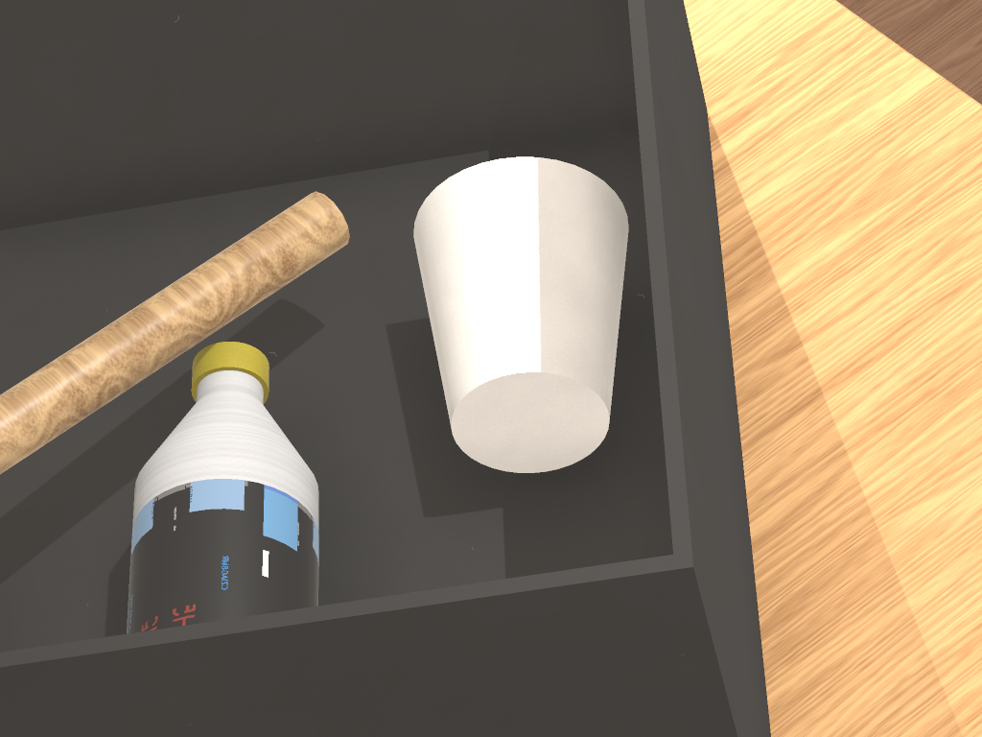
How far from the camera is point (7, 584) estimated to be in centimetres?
125.7

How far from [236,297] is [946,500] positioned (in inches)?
11.08

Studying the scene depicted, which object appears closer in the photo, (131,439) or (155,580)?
(155,580)

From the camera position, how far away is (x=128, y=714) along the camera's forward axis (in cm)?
97.3

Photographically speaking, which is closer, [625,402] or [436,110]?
[625,402]

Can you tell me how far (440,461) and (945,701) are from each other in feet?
0.750

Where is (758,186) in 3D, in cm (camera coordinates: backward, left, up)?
(-131.5, -10.9, 7.4)

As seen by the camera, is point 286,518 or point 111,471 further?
point 111,471

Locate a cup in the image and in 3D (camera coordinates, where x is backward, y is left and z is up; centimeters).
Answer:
[525, 307], at (-119.3, -1.3, 2.3)

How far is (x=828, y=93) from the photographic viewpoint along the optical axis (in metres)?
1.340

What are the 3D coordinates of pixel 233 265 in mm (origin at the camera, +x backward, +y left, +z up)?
(-1240, 99, 40)

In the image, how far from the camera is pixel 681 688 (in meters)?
0.971

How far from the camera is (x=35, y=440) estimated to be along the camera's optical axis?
1195 mm

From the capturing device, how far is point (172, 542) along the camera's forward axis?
3.819 ft

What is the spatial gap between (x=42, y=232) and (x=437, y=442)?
22.6cm

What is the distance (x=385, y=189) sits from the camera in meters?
1.353

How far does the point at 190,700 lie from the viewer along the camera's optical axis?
3.175ft

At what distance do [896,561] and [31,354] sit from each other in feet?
1.247
